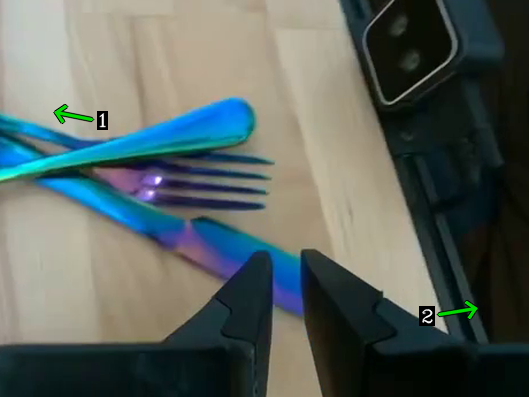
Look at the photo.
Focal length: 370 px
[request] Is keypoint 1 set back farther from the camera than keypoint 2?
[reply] No.
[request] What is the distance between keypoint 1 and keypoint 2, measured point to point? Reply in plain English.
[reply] Measured in 3D, the distance from keypoint 1 to keypoint 2 is 7.9 inches.
